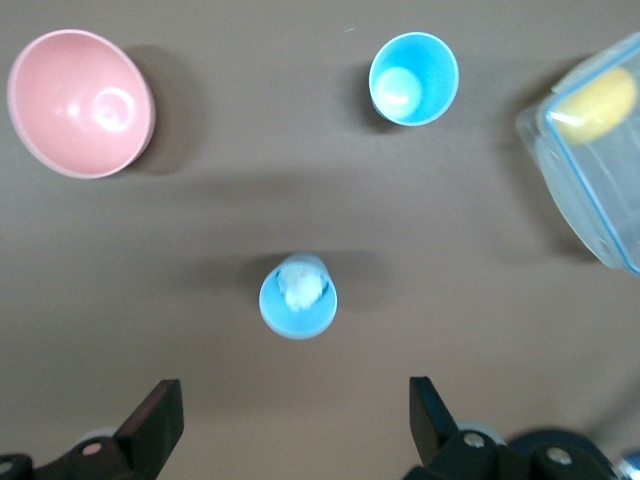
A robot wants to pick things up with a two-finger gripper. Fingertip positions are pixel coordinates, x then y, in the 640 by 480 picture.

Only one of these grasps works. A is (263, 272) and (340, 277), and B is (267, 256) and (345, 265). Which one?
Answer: A

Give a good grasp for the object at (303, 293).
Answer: [[262, 278], [338, 294]]

